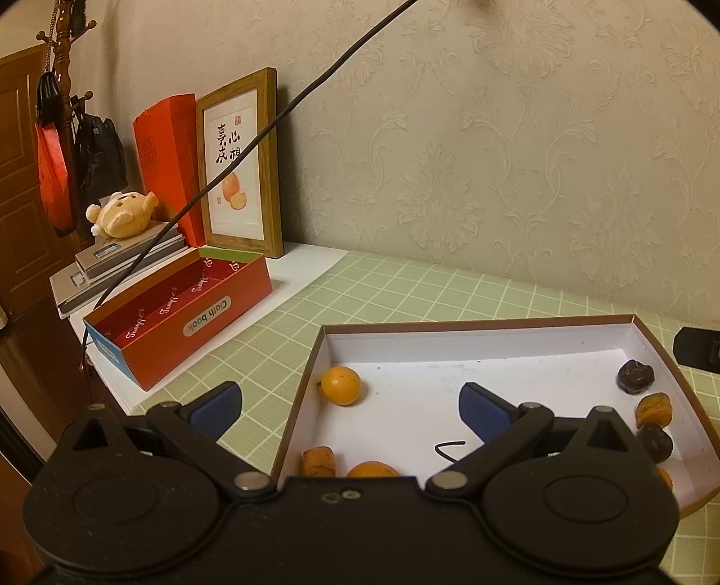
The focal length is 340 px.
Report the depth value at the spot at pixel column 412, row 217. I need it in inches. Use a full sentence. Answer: The camera is separated from the spot at pixel column 412, row 217 by 19.8 in.
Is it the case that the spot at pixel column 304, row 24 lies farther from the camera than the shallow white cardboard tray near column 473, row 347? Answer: Yep
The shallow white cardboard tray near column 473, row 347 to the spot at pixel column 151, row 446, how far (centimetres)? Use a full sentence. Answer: The distance separating the shallow white cardboard tray near column 473, row 347 and the spot at pixel column 151, row 446 is roughly 28.1 cm.
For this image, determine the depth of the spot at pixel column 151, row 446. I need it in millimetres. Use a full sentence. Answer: The spot at pixel column 151, row 446 lies at roughly 78 mm from the camera.
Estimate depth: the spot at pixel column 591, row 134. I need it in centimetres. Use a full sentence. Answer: The spot at pixel column 591, row 134 is at a depth of 29.3 cm.
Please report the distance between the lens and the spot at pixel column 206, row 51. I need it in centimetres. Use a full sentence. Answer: From the lens, the spot at pixel column 206, row 51 is about 54.7 cm away.
